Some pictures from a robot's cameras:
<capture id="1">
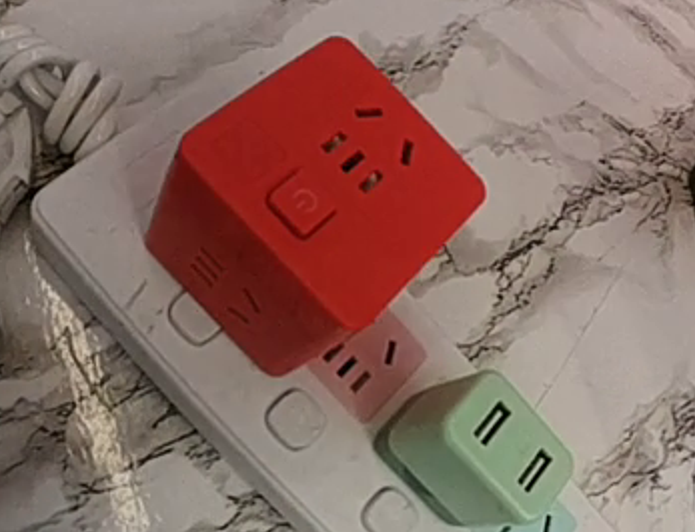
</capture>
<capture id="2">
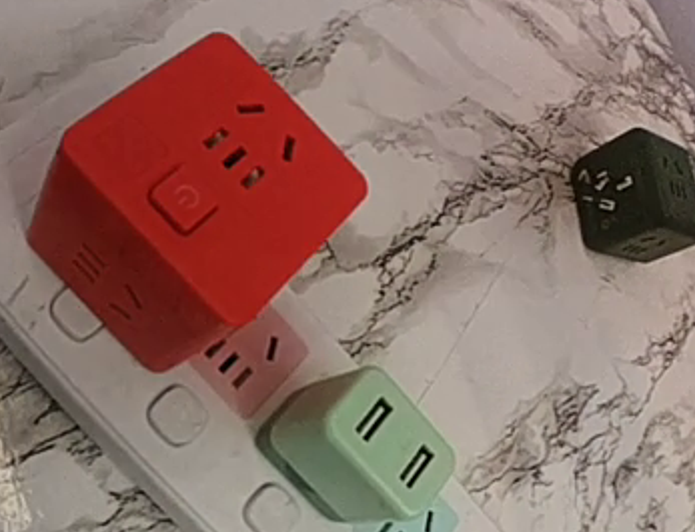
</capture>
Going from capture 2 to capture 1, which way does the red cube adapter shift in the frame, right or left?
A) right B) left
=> A
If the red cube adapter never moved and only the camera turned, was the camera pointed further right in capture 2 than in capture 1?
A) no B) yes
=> B
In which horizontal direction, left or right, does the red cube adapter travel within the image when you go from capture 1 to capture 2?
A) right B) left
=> B
